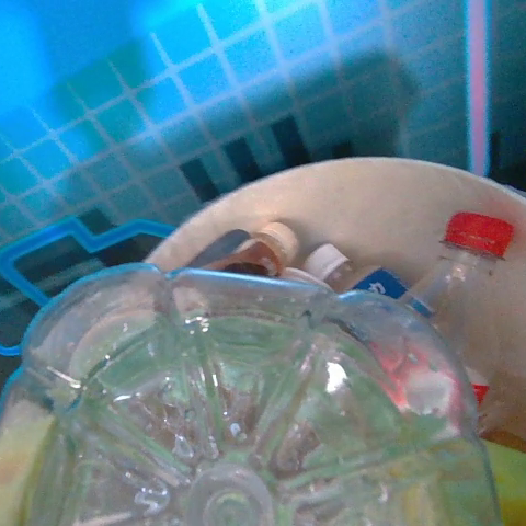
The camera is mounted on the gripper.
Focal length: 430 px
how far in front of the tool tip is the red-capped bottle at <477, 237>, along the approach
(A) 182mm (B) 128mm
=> B
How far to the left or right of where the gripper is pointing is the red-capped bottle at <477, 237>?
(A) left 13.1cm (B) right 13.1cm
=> B
